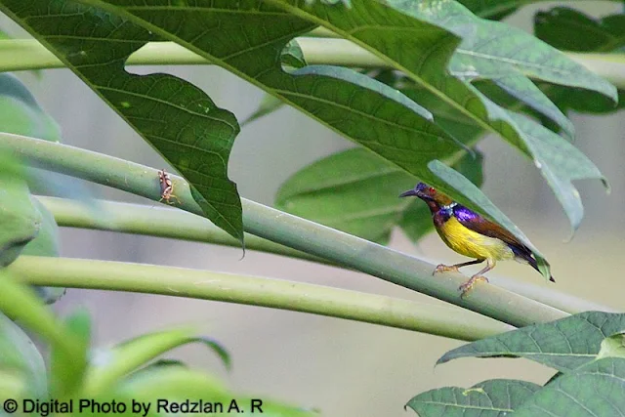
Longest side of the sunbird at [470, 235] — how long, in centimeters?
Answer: That's around 14.4 centimeters.
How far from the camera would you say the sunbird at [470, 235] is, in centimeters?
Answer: Close to 103.2 centimeters.
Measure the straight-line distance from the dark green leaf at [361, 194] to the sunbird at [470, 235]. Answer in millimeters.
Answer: Approximately 107 millimeters.
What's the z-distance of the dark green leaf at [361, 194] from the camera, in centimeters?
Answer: I'd estimate 99.2 centimeters.
